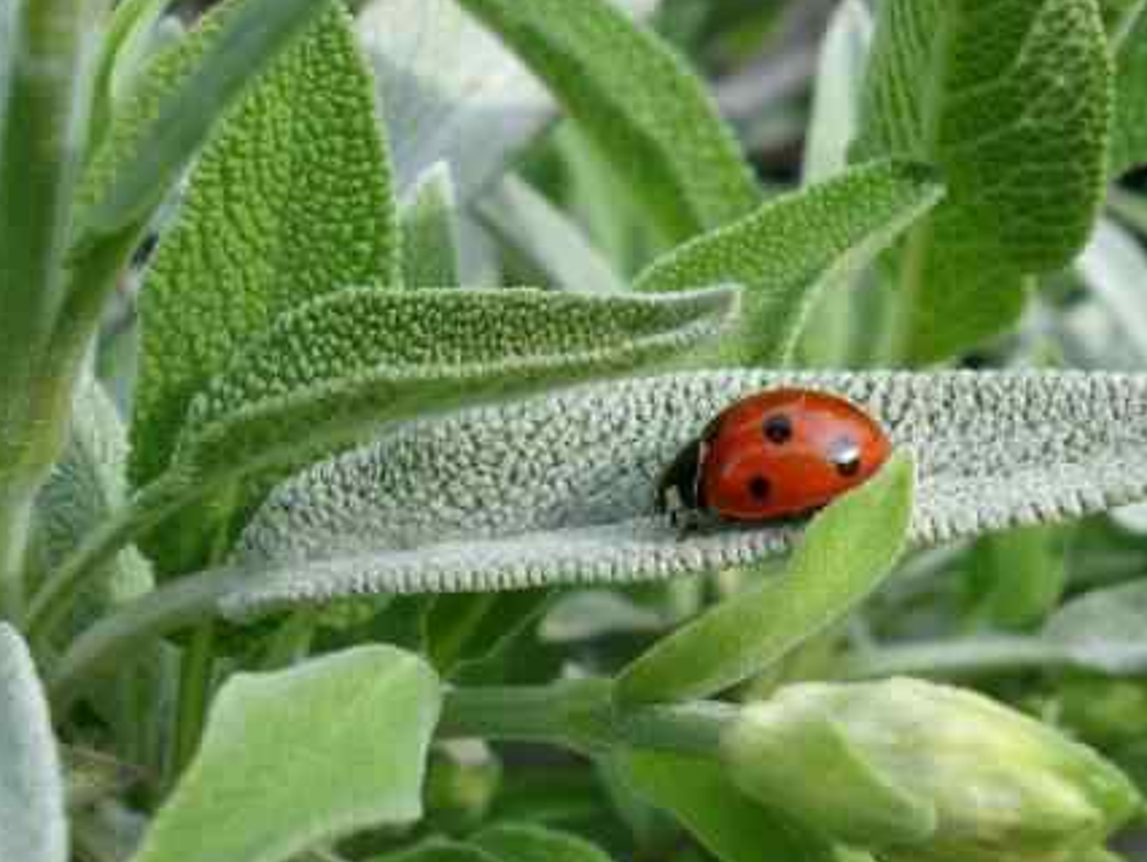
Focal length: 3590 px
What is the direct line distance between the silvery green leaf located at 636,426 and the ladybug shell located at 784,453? 0.3 in
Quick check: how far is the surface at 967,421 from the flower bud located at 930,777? 0.5 in
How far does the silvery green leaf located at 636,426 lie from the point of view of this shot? 5.2 in
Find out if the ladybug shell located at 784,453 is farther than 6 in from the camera no
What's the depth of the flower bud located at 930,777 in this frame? 4.9 in
